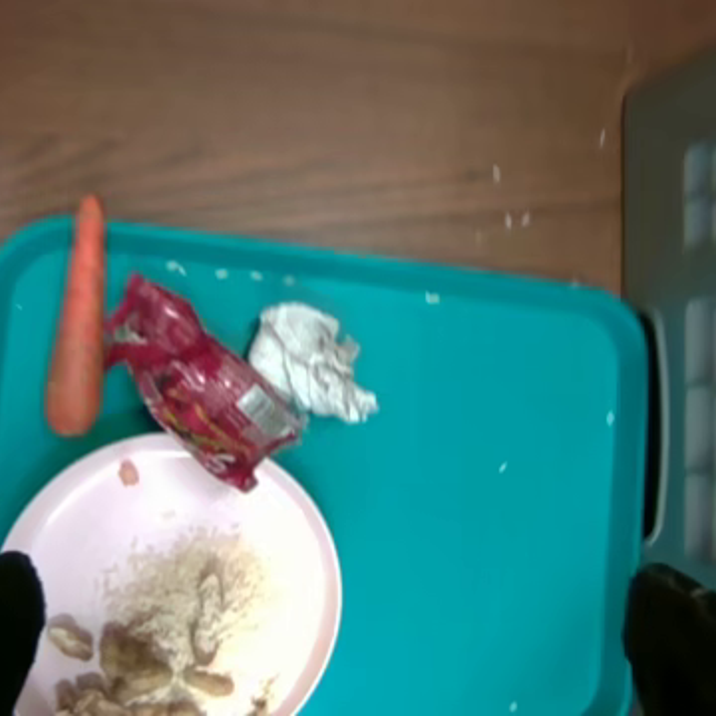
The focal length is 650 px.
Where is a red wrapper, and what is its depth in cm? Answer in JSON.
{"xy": [211, 400], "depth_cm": 35.9}
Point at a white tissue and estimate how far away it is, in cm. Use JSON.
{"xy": [301, 357], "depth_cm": 35.3}
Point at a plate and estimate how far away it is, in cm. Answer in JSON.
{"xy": [98, 520], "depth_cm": 35.5}
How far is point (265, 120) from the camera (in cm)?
39.9
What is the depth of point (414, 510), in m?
0.40
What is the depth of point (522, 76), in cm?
44.2
